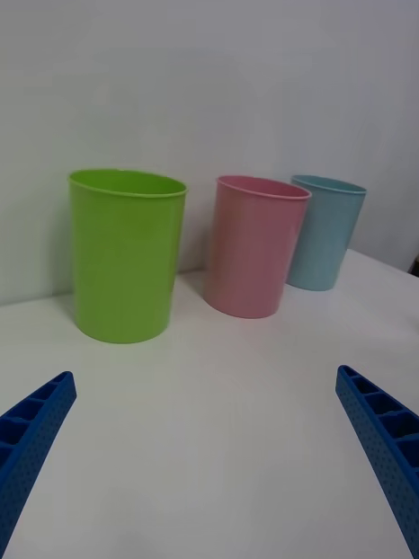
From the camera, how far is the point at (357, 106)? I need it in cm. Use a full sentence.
The camera sees the point at (357, 106) at a depth of 82.9 cm.
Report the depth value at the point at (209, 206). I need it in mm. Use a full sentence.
The estimated depth of the point at (209, 206) from the camera is 693 mm.
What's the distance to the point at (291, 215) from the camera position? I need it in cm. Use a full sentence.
Looking through the camera, the point at (291, 215) is about 53.7 cm away.
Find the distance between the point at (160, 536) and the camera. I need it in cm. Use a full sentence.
The camera sees the point at (160, 536) at a depth of 28.3 cm.
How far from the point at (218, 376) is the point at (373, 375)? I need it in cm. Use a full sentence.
The Euclidean distance from the point at (373, 375) to the point at (218, 376) measures 22.6 cm.
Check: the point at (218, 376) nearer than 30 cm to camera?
No.
